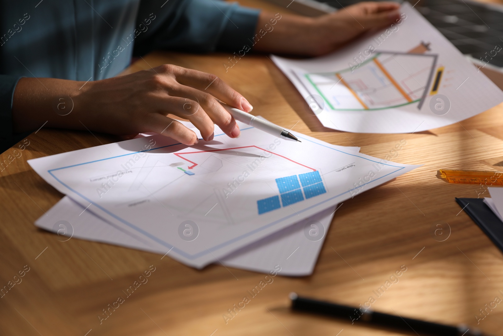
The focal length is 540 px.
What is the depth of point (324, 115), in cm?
62.8
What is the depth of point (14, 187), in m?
0.481
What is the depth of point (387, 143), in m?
0.589
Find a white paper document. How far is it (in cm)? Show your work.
Location: (212, 187)
Opposite edges: (43, 178), (414, 166)
Apparent span = sqrt((414 - 43)^2 + (178 - 166)^2) = 371 px
Physical span ≈ 33.5 cm
Depth = focal length * physical span / apparent span = 540 * 33.5 / 371 = 48.8 cm
